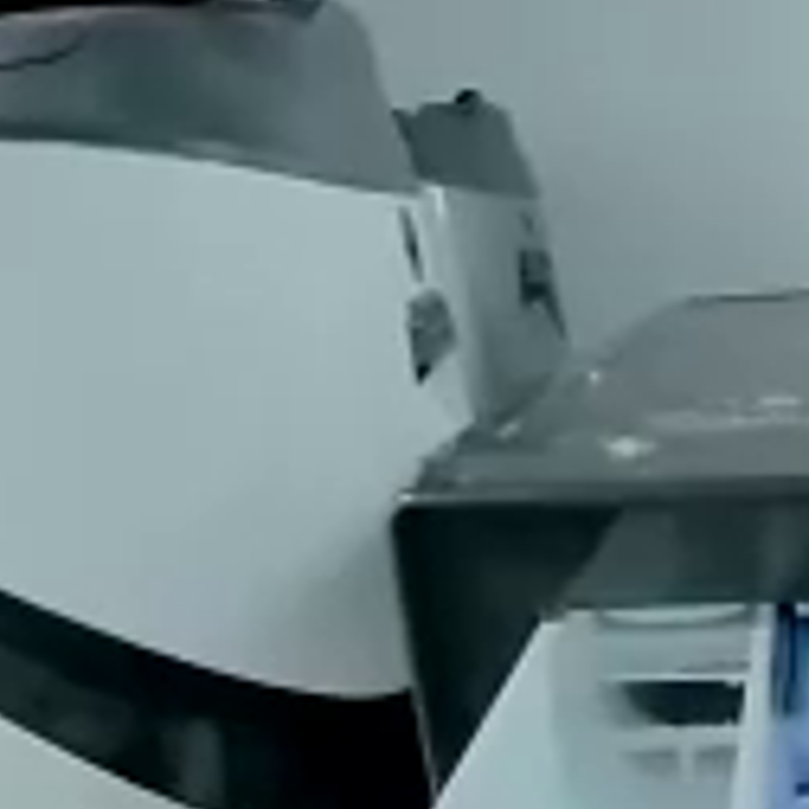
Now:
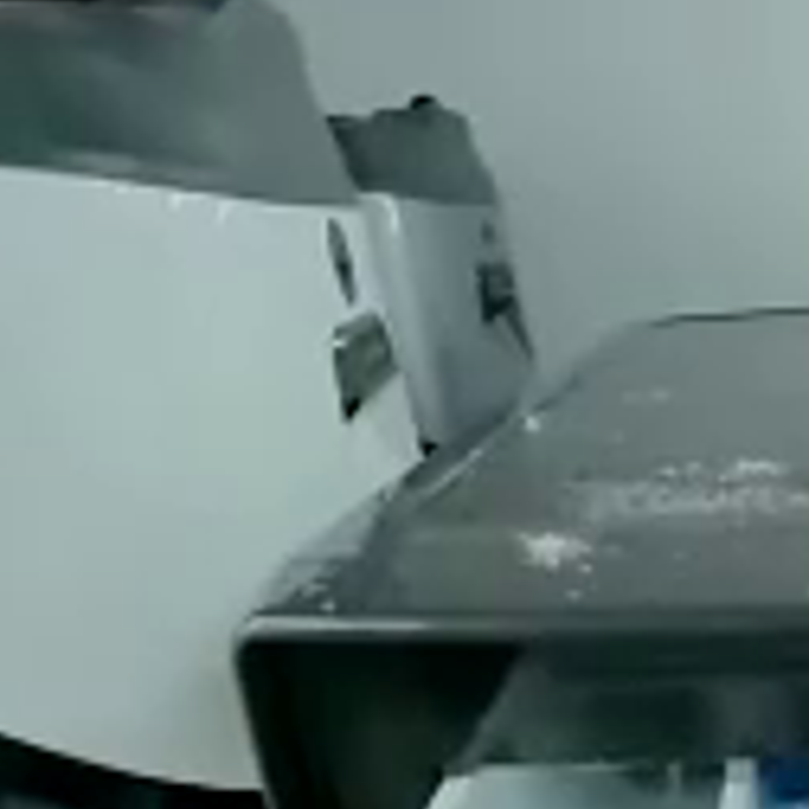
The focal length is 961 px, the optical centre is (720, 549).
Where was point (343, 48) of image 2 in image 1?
[407, 49]
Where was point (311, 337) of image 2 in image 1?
[387, 309]
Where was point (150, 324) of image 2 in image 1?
[259, 290]
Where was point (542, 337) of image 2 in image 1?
[576, 319]
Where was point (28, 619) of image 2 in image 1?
[149, 540]
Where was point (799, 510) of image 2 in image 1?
out of view
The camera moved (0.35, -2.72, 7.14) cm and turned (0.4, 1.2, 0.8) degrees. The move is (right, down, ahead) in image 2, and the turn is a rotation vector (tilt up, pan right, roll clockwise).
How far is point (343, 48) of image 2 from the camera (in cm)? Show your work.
In image 1: (407, 49)
Lens distortion: too large to triangulate
Estimated depth ≈ 144.1 cm
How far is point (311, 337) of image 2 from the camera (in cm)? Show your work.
In image 1: (387, 309)
Lens distortion: too large to triangulate
Estimated depth ≈ 50.1 cm
